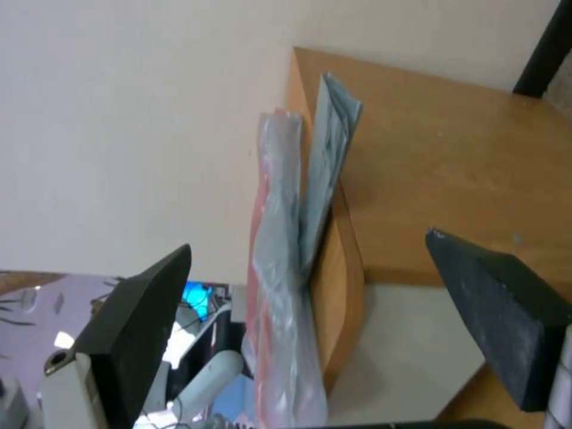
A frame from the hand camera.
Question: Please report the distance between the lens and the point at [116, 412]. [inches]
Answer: Looks like 3.0 inches.

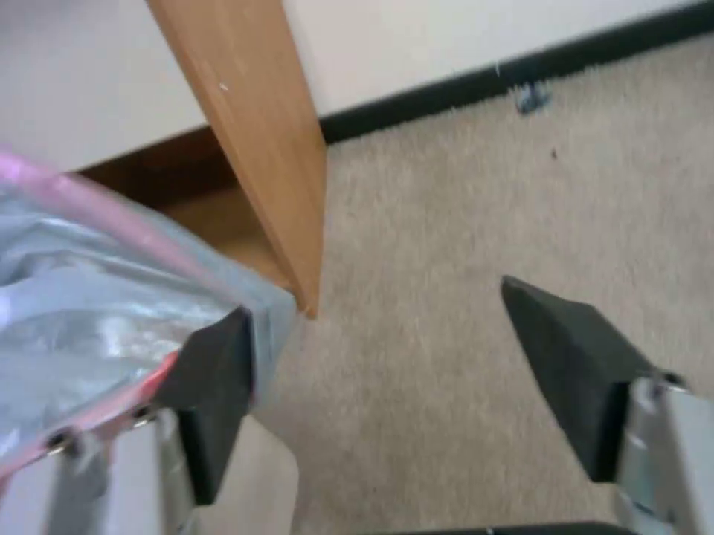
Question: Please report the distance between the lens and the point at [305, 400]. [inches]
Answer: Looks like 20.3 inches.

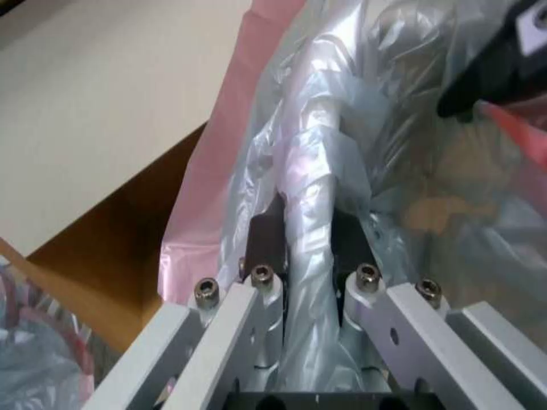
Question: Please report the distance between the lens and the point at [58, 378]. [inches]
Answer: Looks like 19.1 inches.

